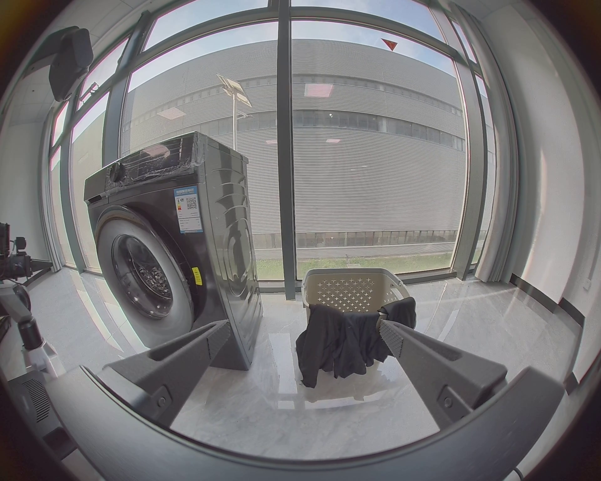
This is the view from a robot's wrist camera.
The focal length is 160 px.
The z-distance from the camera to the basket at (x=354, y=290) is 698 mm.
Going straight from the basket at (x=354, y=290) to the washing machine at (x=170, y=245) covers 702 mm.
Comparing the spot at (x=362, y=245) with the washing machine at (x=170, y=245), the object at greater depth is the spot at (x=362, y=245).
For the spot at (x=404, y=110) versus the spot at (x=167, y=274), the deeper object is the spot at (x=404, y=110).
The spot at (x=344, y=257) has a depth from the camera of 1098 mm.
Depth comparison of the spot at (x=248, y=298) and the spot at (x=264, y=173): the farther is the spot at (x=264, y=173).
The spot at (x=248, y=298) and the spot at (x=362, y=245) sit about 804 mm from each other.
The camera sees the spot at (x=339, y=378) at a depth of 506 mm.
